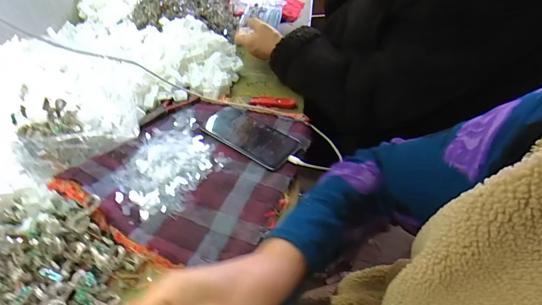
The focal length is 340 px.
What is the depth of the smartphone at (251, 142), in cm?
55.5
